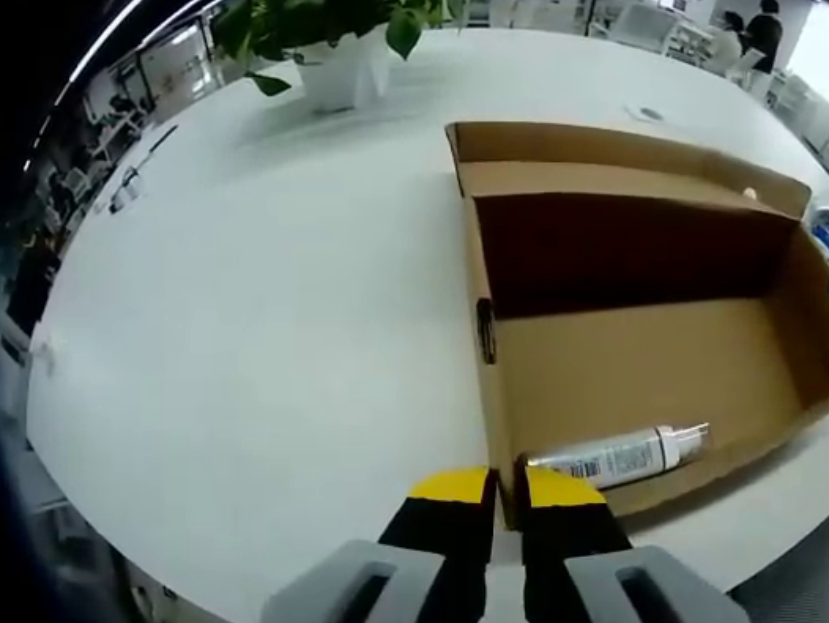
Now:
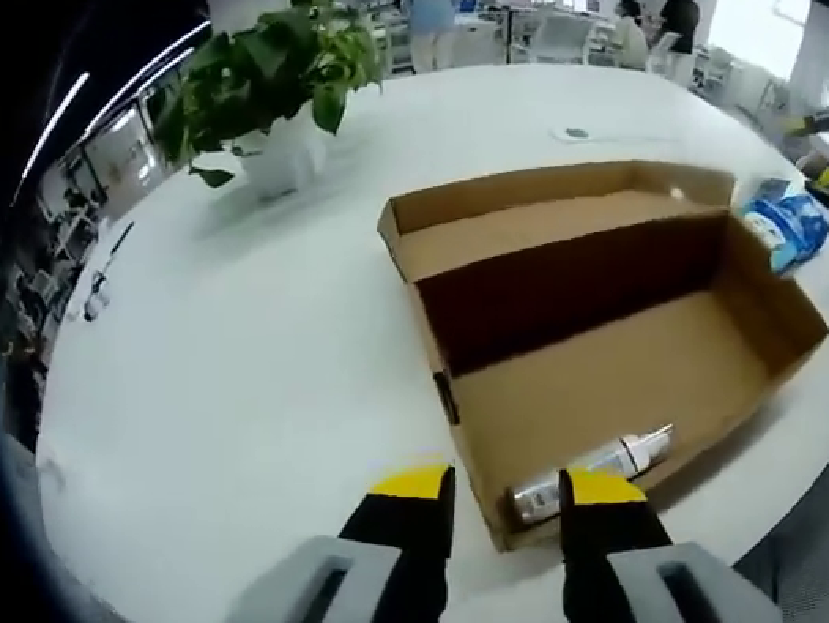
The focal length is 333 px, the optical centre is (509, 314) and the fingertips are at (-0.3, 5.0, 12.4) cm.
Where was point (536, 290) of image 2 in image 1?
[600, 246]
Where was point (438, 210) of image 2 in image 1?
[504, 145]
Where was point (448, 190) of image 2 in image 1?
[517, 127]
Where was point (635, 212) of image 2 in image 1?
[711, 197]
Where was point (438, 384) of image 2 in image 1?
[480, 313]
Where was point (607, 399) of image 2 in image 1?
[648, 382]
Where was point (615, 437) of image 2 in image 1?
[651, 424]
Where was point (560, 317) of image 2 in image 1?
[614, 284]
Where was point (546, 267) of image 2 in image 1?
[611, 224]
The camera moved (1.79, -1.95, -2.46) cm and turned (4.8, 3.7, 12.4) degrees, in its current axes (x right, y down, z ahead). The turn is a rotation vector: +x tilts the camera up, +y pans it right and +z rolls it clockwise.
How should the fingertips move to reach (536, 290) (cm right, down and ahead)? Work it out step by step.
Same point in image 1: (600, 246)
Lens distortion: too large to triangulate
Depth by eye ≈ 24.0 cm
Right of the camera = (x - centre x) · depth / focal length = (536 - 509) · 24.0 / 333 = 1.9 cm
Down from the camera = (y - centre y) · depth / focal length = (290 - 314) · 24.0 / 333 = -1.7 cm
From the fingertips = (right, down, depth) - fingertips = (1.9, -1.7, 24.0) - (-0.3, 5.0, 12.4) = (2.2, -6.7, 11.6) cm
If I closed now, would that point be between the fingertips? no
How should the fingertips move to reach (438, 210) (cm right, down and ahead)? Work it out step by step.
Same point in image 1: (504, 145)
Lens distortion: too large to triangulate
Depth by eye ≈ 32.1 cm
Right of the camera ≈ -7.2 cm
Down from the camera ≈ -10.6 cm
From the fingertips = (right, down, depth) - fingertips = (-7.2, -10.6, 32.1) - (-0.3, 5.0, 12.4) = (-6.9, -15.6, 19.7) cm
If I closed now, would that point be between the fingertips? no
